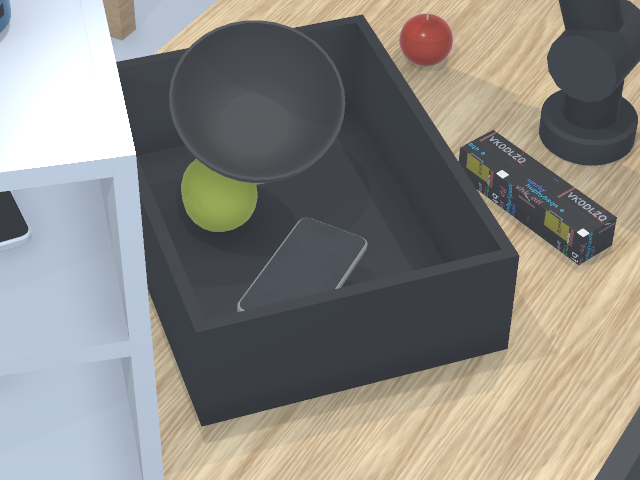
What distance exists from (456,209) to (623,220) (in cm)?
21.9

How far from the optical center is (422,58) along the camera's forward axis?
1822 millimetres

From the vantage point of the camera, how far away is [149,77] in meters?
1.660

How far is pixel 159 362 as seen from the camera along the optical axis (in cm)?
150.0

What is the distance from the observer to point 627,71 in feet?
5.439

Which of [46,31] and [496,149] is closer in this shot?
[46,31]

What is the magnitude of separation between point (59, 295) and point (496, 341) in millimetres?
536

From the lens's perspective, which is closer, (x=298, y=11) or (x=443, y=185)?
(x=443, y=185)

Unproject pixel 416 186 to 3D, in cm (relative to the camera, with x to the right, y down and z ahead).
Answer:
(9.8, -5.4, 163.2)

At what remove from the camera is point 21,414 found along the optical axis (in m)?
1.224

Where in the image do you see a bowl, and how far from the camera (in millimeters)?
(256, 101), 1619 millimeters

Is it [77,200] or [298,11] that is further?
[298,11]

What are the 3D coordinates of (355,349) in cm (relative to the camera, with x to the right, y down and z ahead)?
(3.2, 9.8, 144.5)

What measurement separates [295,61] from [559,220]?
1.006 feet

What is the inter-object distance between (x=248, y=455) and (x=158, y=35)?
1.748m

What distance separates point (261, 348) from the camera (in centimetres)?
140.2

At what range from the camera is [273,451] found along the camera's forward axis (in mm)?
1422

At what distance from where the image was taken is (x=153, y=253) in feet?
4.887
